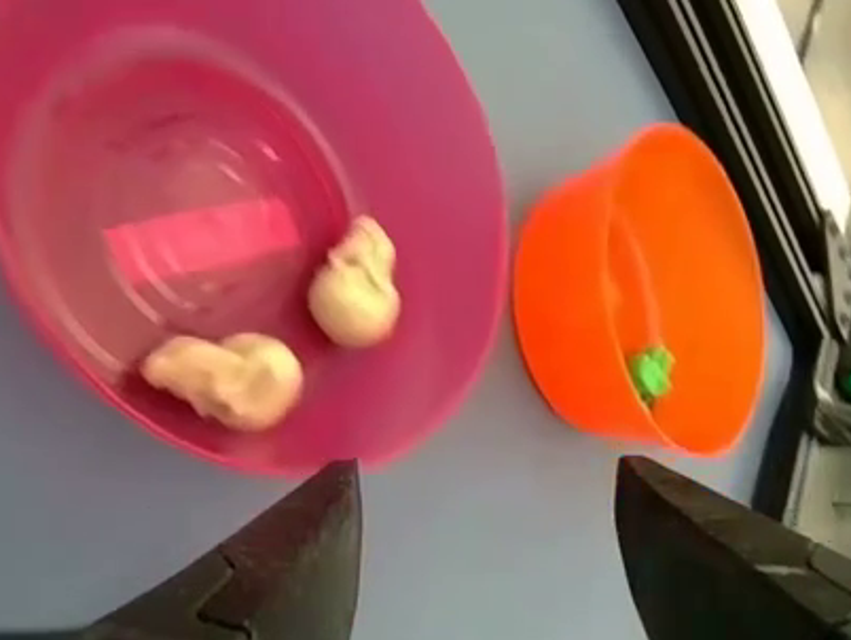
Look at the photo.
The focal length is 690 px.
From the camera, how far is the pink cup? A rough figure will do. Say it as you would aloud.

Seventeen centimetres.

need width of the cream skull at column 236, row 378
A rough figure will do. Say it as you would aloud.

Two centimetres.

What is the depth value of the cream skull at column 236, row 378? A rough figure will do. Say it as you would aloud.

Fifteen centimetres.

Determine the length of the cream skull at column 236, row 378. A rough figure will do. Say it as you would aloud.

Three centimetres.

